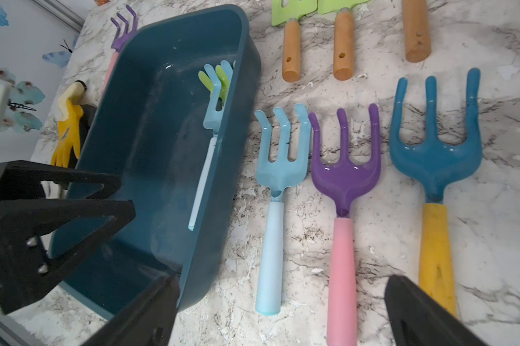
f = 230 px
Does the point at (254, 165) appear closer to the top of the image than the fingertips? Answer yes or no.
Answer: Yes.
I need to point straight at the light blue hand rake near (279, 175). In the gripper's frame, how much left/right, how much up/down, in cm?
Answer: Right 0.3 cm, down 4.1 cm.
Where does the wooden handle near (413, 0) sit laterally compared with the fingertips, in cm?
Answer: Right 14.4 cm.
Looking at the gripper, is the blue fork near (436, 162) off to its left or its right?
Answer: Right.
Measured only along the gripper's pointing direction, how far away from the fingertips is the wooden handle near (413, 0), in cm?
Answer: 22.3 cm.
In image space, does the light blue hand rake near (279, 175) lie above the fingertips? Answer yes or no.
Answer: Yes.
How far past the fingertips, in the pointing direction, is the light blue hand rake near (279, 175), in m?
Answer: 0.167 m.
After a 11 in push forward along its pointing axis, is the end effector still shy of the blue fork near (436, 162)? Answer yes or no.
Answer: No.
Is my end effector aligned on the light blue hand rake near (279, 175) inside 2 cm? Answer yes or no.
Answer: No.
